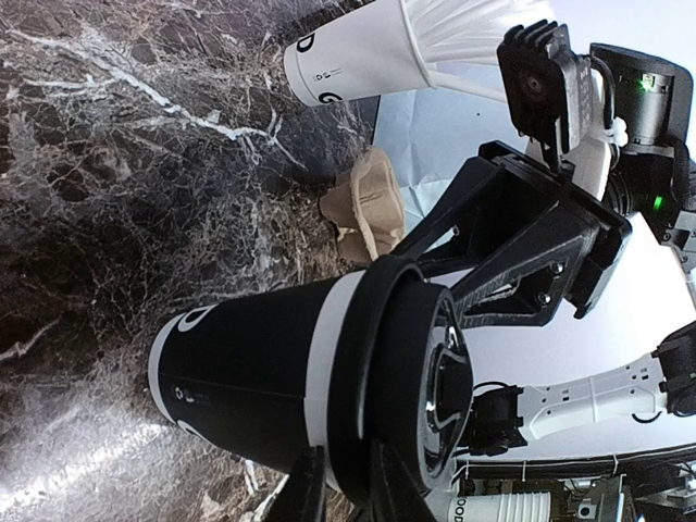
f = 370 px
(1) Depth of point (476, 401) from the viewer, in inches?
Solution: I'd say 18 inches.
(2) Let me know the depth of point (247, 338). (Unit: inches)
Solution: I'd say 5 inches.
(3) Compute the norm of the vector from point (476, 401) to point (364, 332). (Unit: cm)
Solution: My estimate is 45 centimeters.
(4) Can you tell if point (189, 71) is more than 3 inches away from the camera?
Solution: Yes.
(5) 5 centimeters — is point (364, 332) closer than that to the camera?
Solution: No.
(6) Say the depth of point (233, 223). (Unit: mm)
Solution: I'd estimate 212 millimeters.
